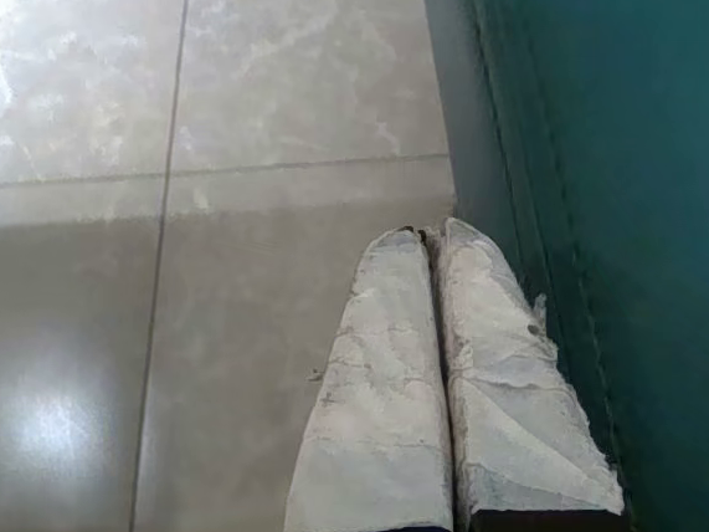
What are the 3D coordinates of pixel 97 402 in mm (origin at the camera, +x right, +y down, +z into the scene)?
(-268, 142, 833)

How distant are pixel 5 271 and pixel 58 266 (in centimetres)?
6.3

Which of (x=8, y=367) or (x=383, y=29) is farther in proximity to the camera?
(x=383, y=29)

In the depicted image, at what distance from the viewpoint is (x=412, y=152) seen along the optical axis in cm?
105.1

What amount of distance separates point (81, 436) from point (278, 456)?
204mm

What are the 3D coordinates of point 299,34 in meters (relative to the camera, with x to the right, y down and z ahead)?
(-0.082, -0.346, 1.215)

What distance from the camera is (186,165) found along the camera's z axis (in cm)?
104.8

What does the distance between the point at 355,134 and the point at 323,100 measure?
86mm

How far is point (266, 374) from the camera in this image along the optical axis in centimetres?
85.0

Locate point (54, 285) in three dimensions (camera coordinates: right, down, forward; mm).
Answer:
(-348, 22, 929)

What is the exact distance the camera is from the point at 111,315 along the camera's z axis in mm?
900

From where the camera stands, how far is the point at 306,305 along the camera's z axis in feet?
2.97

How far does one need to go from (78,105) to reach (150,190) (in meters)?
0.21

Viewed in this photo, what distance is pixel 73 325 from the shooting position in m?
0.89

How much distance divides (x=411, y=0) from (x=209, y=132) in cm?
40.7

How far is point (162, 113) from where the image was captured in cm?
111.1

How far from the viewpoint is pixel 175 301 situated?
0.91 m

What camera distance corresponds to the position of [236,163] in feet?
3.43

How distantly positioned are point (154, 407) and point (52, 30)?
696mm

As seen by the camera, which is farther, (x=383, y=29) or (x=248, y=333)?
(x=383, y=29)
